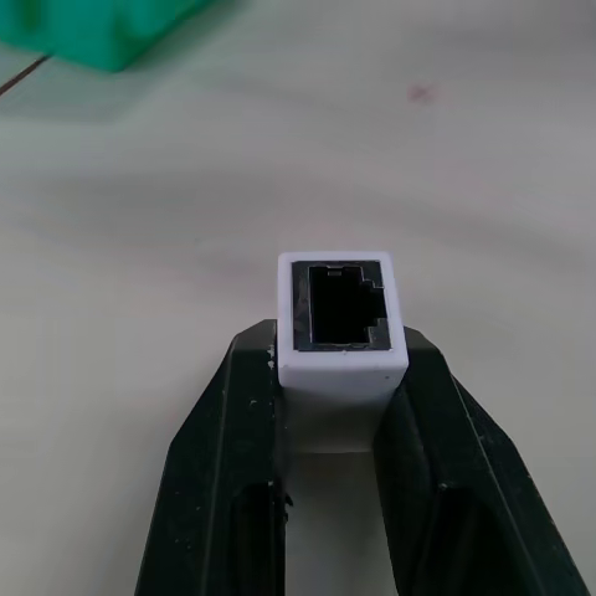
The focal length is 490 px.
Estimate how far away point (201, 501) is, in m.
0.058
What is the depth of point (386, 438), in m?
0.075
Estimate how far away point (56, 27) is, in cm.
16.3
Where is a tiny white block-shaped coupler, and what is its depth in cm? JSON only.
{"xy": [342, 347], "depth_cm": 7.1}
